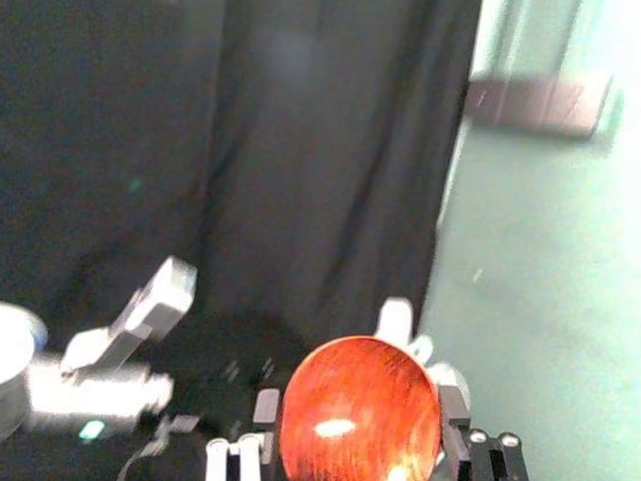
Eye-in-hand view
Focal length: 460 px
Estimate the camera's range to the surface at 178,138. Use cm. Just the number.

73.8

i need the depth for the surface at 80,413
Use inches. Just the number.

14.5

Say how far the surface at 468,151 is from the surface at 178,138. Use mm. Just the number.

575

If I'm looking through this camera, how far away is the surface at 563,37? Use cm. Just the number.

78.0

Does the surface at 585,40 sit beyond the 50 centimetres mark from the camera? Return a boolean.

true

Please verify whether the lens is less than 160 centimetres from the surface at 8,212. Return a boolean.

true

